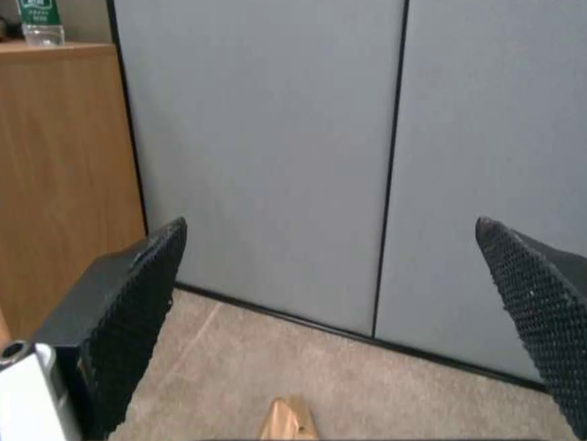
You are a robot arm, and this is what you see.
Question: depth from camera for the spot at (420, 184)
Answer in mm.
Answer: 544

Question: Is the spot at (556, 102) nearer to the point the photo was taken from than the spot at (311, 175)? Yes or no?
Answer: Yes.

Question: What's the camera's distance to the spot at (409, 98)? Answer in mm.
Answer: 511

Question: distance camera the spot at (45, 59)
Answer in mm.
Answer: 540

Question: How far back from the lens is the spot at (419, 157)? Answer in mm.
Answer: 531

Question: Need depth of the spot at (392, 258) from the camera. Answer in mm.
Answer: 609

